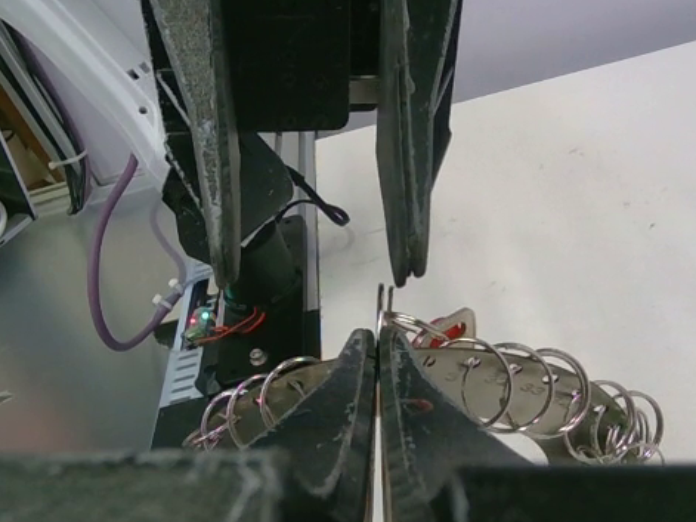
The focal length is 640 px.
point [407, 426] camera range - 87 millimeters.
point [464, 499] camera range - 32 millimeters.
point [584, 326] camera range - 427 millimeters.
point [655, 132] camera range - 579 millimeters.
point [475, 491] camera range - 32 millimeters.
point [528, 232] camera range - 518 millimeters.
